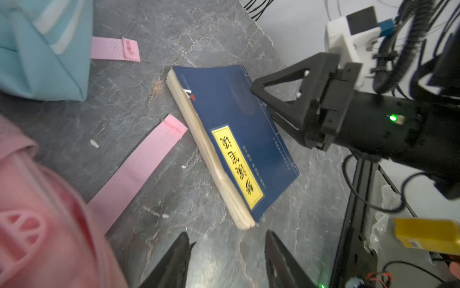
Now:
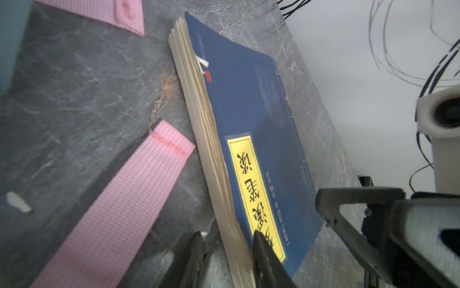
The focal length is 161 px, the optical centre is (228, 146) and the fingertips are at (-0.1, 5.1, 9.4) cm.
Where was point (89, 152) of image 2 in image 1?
[119, 123]
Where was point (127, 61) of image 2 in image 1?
[133, 77]
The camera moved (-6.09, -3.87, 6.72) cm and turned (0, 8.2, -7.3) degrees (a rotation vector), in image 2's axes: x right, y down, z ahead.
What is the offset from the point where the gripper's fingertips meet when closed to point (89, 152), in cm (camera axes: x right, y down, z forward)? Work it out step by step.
In image 1: (119, 123)
Lens distortion: small, but non-square pixels can throw off triangulation
Estimated depth ~ 7.6 cm
Right of the camera = (x - centre x) * depth / focal length = (89 - 228) * 7.6 / 161 = -6.6 cm
Down from the camera = (y - centre y) * depth / focal length = (152 - 146) * 7.6 / 161 = 0.3 cm
From the fingertips = (right, down, depth) - fingertips = (-6.6, 0.3, 7.6) - (-0.1, 5.1, 9.4) = (-6.5, -4.8, -1.8) cm
Would closing now pinch that exact spot? no
